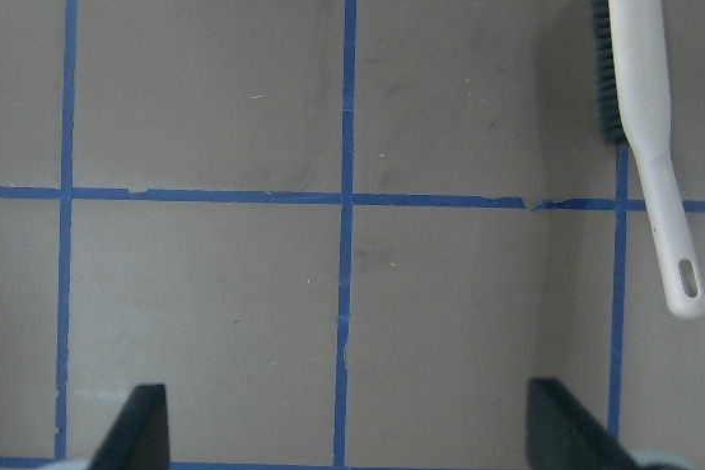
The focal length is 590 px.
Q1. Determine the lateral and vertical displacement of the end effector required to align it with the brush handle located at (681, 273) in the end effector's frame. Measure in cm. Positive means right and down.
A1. (+26.2, +3.6)

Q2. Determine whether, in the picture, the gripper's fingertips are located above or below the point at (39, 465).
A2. above

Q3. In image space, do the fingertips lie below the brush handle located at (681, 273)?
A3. yes

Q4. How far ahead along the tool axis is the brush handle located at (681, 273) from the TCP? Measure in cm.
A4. 26.8

